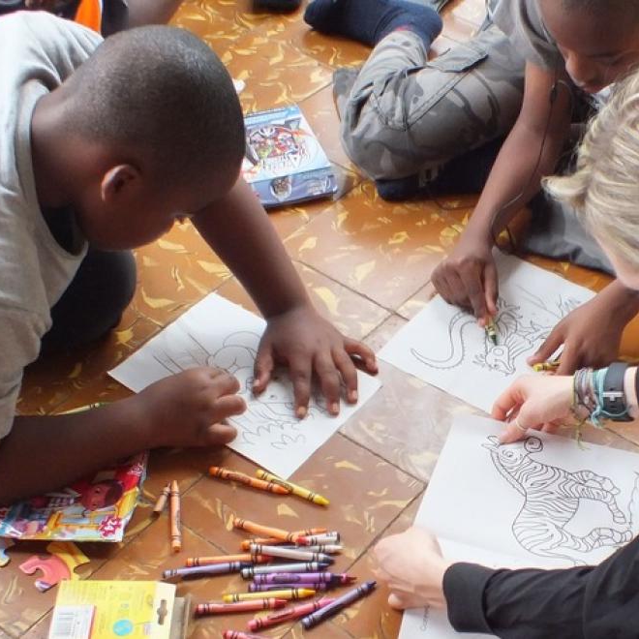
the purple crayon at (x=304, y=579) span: 9 cm
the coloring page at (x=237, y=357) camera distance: 138 cm
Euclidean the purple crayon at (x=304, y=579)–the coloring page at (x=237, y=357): 29 cm
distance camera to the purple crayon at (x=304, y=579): 118 cm
